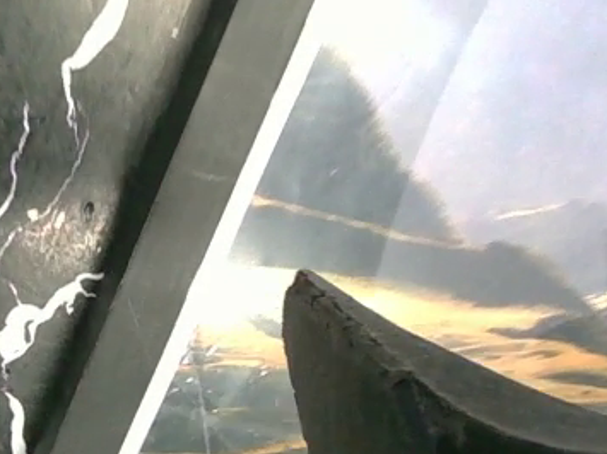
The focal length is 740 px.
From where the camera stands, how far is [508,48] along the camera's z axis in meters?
0.241

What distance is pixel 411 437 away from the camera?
0.092 metres

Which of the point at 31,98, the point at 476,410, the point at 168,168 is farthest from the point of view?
the point at 168,168

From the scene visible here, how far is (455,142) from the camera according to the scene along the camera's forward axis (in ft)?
0.807

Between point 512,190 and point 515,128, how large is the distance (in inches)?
0.82

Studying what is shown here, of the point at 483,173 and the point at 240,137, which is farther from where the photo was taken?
the point at 483,173

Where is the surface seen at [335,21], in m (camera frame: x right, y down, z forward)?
(0.009, -0.059, 0.216)

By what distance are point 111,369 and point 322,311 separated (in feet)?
0.373

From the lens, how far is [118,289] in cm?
22.0

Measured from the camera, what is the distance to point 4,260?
204mm

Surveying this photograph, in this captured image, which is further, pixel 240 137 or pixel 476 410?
pixel 240 137

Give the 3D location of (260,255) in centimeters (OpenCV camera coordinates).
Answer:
(-1.4, 0.9, 23.3)

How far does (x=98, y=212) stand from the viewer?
0.210 m

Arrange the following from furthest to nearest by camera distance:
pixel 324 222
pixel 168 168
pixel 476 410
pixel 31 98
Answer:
pixel 324 222 > pixel 168 168 > pixel 31 98 > pixel 476 410

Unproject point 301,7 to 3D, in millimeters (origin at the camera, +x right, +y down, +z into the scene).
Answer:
(-1, -62, 211)

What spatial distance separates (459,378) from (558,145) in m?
0.181

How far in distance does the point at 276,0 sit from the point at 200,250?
7.4cm

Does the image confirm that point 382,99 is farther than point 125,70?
Yes

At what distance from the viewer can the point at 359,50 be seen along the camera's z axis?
0.729 feet

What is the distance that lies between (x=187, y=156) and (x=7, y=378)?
8.8 centimetres

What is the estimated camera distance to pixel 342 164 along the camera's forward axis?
0.234 metres

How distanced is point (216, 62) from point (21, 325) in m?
0.097

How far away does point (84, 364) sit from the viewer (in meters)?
0.224
